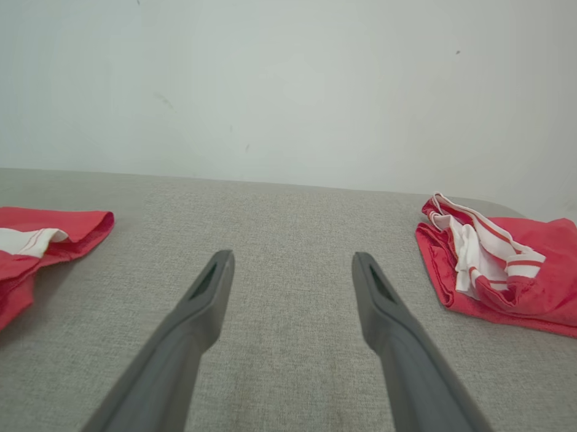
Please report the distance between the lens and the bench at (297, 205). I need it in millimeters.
about 357 mm
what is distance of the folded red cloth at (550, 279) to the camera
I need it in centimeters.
about 21.8 cm
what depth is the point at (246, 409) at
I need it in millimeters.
about 163 mm
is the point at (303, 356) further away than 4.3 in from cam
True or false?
true
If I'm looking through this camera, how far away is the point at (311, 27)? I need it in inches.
about 19.6 in
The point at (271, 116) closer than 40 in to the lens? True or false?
true
